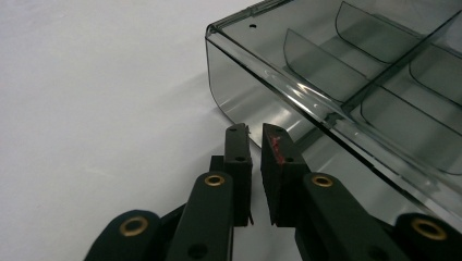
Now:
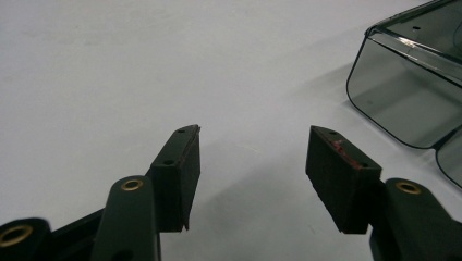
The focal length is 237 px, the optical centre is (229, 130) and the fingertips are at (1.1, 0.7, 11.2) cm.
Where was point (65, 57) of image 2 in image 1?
out of view
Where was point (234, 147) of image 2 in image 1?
[83, 174]
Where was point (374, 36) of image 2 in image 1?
[212, 37]
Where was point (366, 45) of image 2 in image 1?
[209, 47]
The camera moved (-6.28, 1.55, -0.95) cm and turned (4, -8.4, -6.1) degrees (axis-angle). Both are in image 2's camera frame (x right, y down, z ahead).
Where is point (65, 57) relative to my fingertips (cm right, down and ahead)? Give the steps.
In image 1: out of view, so can't triangulate
Depth by eye ~ 19.6 cm
Right of the camera ~ -13.7 cm
Down from the camera ~ -6.1 cm
Offset = (right, down, depth) - fingertips = (-13.7, -6.1, 19.6) - (1.1, 0.7, 11.2) = (-14.8, -6.8, 8.4) cm
If I closed now, would that point be between the fingertips? no
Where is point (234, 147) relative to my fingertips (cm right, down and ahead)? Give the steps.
In image 1: (83, 174)
Lens distortion: small
Without the rotation = (83, 174) rotated by (-4, 8.4, 6.1) degrees = (121, 174)
Disparity in x = 121 - 234 = -113 px
Pixels from centre = 121 - 229 = -108 px
Depth = (focal length * move right - pixels from centre * move ahead) / disparity = (237 * (-6.28) - (-108) * (-0.95)) / (-113) = (-1488.36 - 102.6) / (-113) = -1590.96 / (-113) = 14.1 cm
Right of the camera = (x - centre x) * depth / focal length = (234 - 229) * 14.1 / 237 = 0.3 cm
Down from the camera = (y - centre y) * depth / focal length = (147 - 130) * 14.1 / 237 = 1.0 cm
Offset = (right, down, depth) - fingertips = (0.3, 1.0, 14.1) - (1.1, 0.7, 11.2) = (-0.8, 0.3, 2.9) cm
If I closed now, would that point be between the fingertips? no
